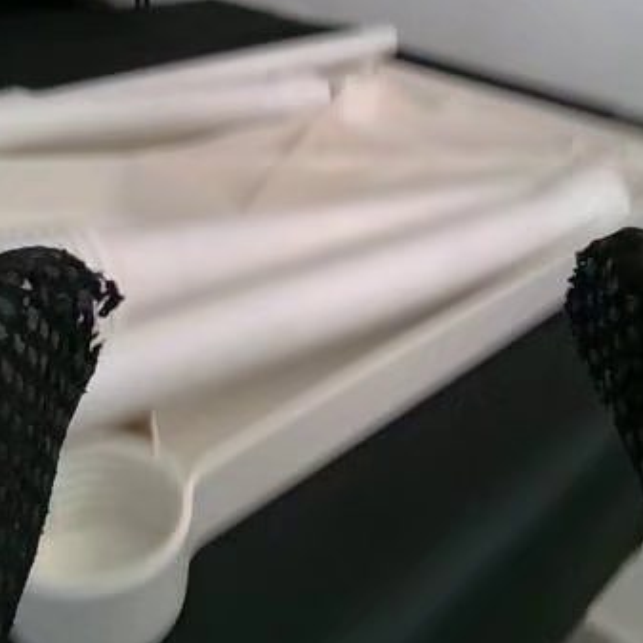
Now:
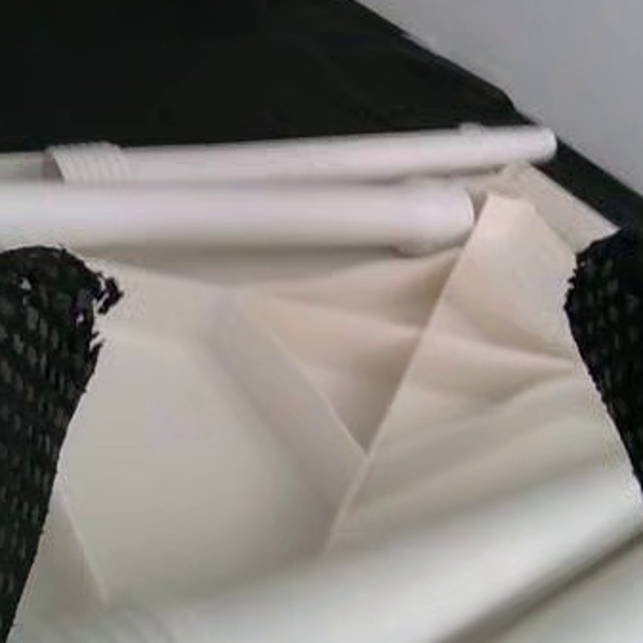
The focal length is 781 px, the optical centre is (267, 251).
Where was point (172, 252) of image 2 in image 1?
[83, 145]
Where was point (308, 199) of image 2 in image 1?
[184, 93]
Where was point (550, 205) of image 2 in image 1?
[404, 82]
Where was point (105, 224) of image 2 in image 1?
[22, 126]
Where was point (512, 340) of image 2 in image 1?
[370, 153]
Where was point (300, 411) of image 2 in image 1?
[198, 210]
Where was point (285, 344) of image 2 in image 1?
[182, 180]
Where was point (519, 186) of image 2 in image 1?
[376, 75]
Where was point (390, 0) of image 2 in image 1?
out of view
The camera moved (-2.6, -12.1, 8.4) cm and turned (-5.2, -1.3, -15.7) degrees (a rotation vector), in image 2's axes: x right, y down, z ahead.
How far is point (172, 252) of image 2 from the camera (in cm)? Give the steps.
Same point in image 1: (83, 145)
Lens distortion: small
Corrected for the turn = (83, 145) rotated by (5.2, 1.3, 15.7) degrees = (144, 29)
Parallax in y = 29 − 252 = -223 px
Pixels from centre = 29 − 251 = -222 px
Depth = (focal length × move down − pixels from centre × move ahead) / parallax = (781 × (-12.1) − (-222) × 8.4) / (-223) = (-9450.1 − (-1864.8)) / (-223) = -7585.3 / (-223) = 34.0 cm
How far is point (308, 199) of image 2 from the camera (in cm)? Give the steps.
Same point in image 1: (184, 93)
Lens distortion: small
Corrected for the turn = (184, 93) rotated by (5.2, 1.3, 15.7) degrees = (257, 4)
Parallax in y = 4 − 199 = -195 px
Pixels from centre = 4 − 251 = -247 px
Depth = (focal length × move down − pixels from centre × move ahead) / parallax = (781 × (-12.1) − (-247) × 8.4) / (-195) = (-9450.1 − (-2074.8)) / (-195) = -7375.3 / (-195) = 37.8 cm
